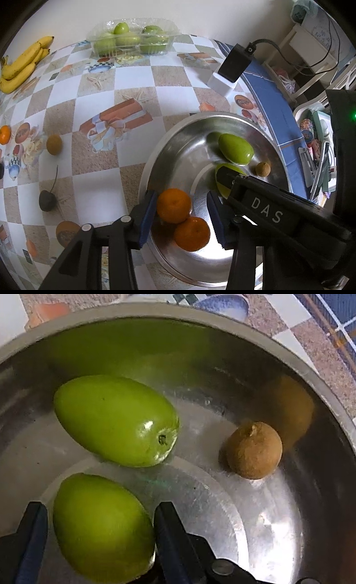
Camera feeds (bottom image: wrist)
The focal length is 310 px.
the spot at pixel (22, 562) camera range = 0.07 m
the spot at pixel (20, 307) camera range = 0.16 m
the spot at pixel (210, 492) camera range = 0.15 m
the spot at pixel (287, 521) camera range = 0.14 m
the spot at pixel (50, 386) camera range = 0.14 m
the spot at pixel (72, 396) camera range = 0.12 m
